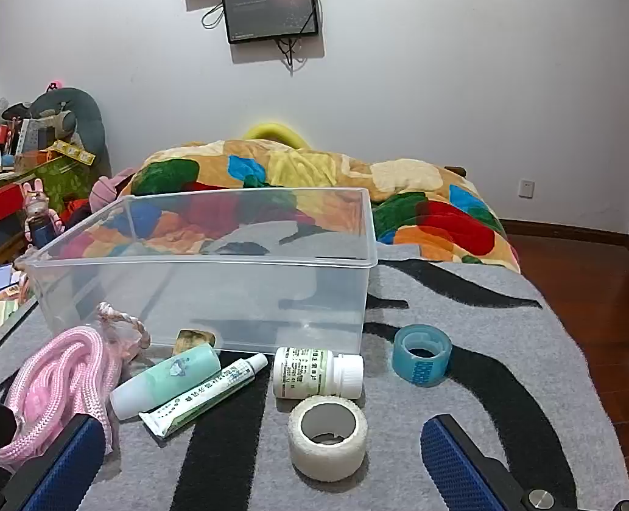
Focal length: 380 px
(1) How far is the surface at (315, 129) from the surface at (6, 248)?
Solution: Around 56 inches
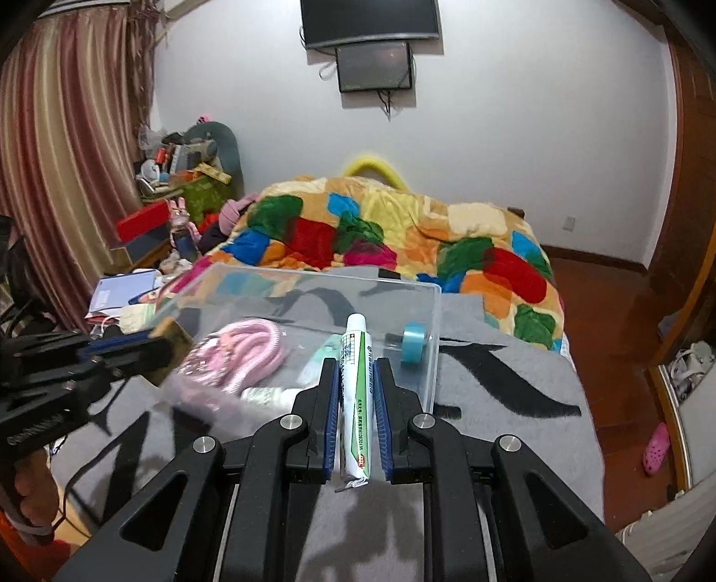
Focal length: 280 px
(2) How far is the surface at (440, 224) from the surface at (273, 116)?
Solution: Around 54 inches
